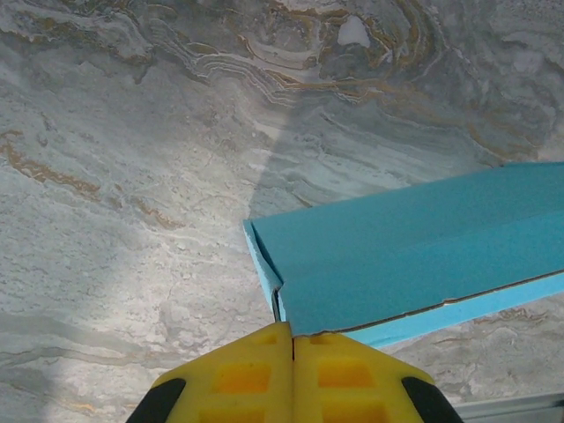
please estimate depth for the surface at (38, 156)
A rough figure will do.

20 cm.

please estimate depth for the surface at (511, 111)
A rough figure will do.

25 cm.

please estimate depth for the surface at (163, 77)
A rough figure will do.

20 cm.

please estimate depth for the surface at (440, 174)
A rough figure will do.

25 cm.

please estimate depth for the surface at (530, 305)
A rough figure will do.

30 cm.

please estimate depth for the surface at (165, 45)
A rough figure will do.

20 cm.

